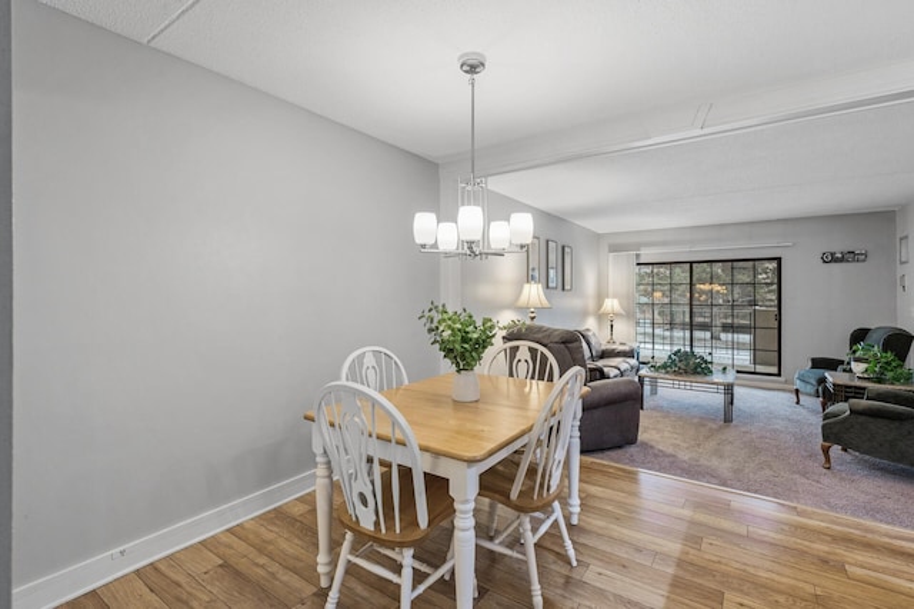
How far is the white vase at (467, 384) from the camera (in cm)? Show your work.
Opposite edges: (466, 370), (466, 402)
Physical size ≈ 16.0 cm
Size in pixels = 402 - 370 = 32 px
Focal length ≈ 440 px
Distance from the camera = focal length × physical size / size in pixels = 440 × 16.0 / 32 = 220.0 cm
